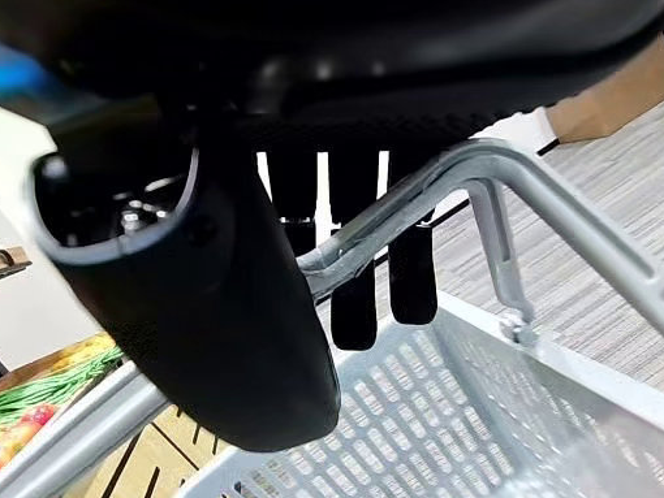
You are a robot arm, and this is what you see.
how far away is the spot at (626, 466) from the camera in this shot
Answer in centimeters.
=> From the lens, the spot at (626, 466) is about 15.8 cm away.
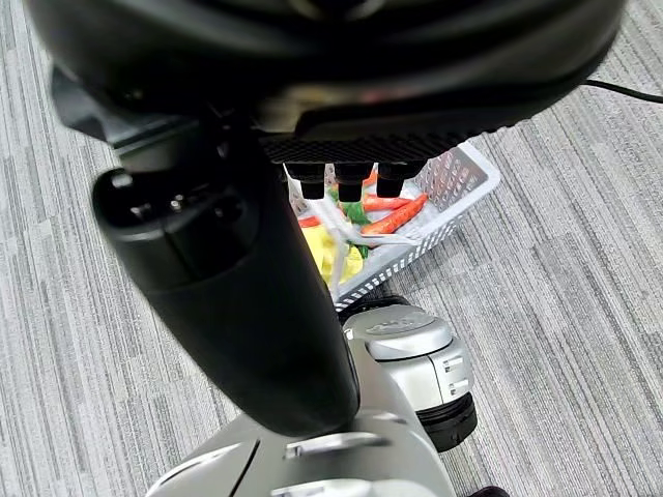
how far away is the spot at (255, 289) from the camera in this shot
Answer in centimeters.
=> From the lens, the spot at (255, 289) is about 6.1 cm away.
